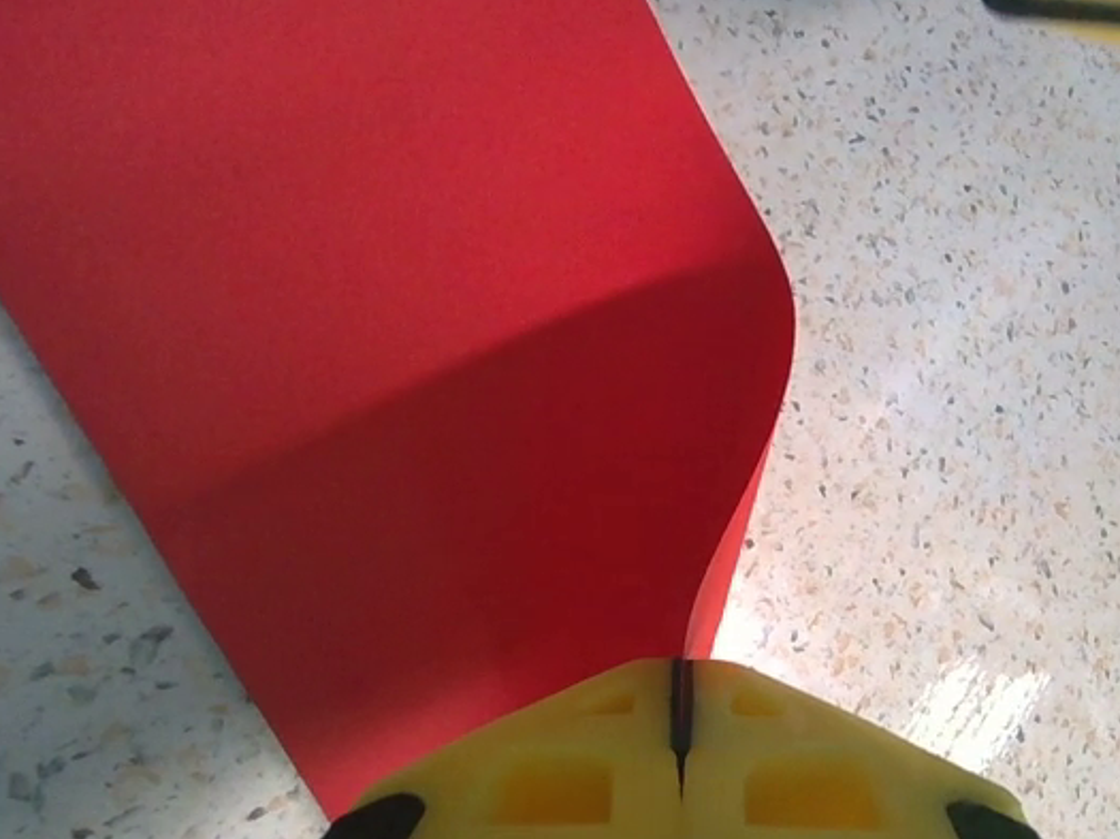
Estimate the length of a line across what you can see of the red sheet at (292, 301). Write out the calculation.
True span ≈ 11.5 cm
Edge pixels: (76, 413), (692, 96)
Span in the image = √((692 - 76)² + (413 - 96)²) = 693 px
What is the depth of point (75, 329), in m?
0.107
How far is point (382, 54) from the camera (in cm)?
12.6
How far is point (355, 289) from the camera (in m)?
0.119
